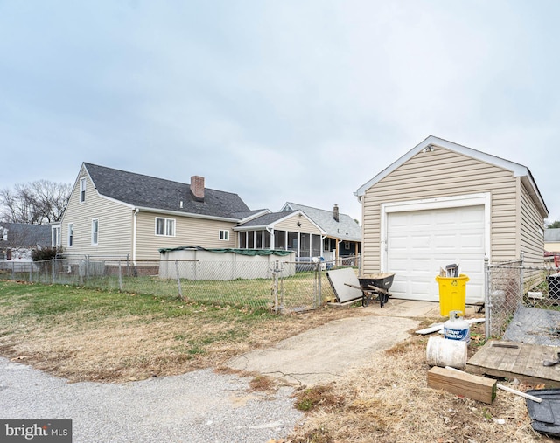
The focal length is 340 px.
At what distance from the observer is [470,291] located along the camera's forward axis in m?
8.10

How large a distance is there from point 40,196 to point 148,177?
31.4 meters

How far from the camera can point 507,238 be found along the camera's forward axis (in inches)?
300

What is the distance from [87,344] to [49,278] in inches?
472

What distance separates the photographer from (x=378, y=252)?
9.48 metres

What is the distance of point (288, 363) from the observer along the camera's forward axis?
440cm

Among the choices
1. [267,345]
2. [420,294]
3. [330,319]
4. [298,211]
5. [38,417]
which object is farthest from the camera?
[298,211]

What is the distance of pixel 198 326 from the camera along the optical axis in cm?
655

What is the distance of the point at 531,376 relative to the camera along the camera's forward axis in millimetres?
3148

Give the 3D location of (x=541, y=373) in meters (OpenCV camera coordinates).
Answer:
(2.42, 1.41, 3.17)

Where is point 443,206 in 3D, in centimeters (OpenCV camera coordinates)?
(405, -37, 848)

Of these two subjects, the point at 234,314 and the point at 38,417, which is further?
the point at 234,314

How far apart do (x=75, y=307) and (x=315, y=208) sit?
26035 millimetres

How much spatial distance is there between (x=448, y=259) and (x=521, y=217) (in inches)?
71.1

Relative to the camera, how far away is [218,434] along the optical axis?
105 inches

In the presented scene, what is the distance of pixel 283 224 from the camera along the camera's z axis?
2220 centimetres

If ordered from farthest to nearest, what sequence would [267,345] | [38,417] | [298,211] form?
[298,211]
[267,345]
[38,417]

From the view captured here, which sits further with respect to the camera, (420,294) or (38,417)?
(420,294)

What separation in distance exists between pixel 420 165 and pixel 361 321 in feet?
15.1

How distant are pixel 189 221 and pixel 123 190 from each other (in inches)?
162

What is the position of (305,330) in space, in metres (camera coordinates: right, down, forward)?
(0.46, 1.95, 6.11)

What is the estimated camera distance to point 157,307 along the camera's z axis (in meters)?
8.64
